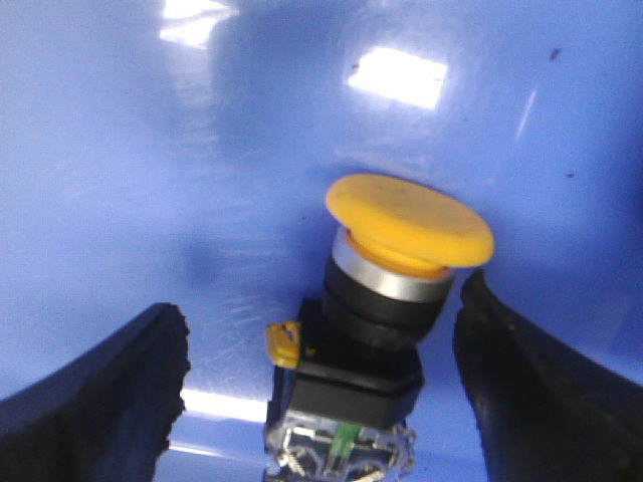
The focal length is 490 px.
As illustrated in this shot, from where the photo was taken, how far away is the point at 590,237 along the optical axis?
0.445 feet

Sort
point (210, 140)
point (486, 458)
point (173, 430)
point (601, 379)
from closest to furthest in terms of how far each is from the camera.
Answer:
point (601, 379), point (486, 458), point (210, 140), point (173, 430)

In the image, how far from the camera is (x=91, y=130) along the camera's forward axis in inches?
4.82

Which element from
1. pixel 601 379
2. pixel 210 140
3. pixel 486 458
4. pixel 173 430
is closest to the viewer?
pixel 601 379

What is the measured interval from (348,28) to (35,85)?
7.6 centimetres

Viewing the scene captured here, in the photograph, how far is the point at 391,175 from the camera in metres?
0.129

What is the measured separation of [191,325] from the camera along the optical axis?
141 mm

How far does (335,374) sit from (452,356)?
5.0cm

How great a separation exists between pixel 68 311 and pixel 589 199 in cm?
14.5

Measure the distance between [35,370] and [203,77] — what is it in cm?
9.9

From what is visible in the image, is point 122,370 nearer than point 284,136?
Yes

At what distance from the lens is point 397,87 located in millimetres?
122

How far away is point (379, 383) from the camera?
11.2 cm

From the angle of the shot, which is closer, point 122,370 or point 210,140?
point 122,370

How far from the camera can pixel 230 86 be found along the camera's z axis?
0.120m

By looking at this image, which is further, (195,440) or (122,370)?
(195,440)

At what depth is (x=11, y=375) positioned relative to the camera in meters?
0.145

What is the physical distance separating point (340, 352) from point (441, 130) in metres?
0.061

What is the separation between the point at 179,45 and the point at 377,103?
0.049 meters

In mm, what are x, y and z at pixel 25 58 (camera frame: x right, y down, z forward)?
(-70, -38, 117)

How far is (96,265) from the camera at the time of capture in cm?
13.4

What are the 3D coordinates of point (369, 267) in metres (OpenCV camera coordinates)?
(0.010, 0.010, 0.105)

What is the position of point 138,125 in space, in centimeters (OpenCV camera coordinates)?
(-4.6, -2.3, 12.3)
